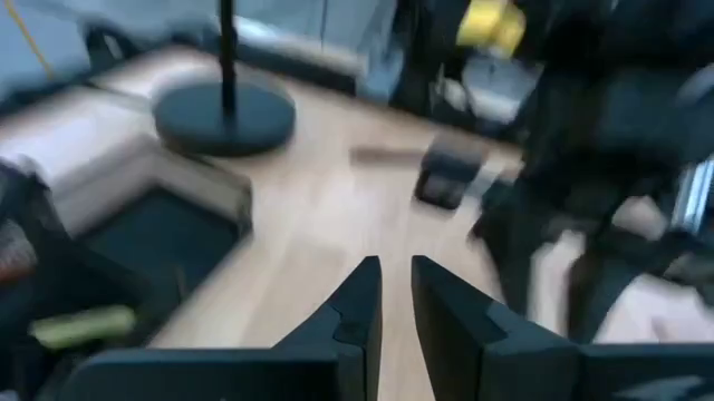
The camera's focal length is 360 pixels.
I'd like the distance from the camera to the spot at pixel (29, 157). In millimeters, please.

Around 321 millimeters

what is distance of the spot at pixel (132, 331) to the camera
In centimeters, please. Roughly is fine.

Around 21 centimeters

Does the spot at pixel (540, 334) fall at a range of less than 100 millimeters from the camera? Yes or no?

Yes

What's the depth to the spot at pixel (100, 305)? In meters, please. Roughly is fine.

Around 0.22 meters

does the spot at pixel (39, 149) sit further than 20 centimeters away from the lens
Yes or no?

Yes

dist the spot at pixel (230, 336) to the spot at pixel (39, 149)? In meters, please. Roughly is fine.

Around 0.27 meters

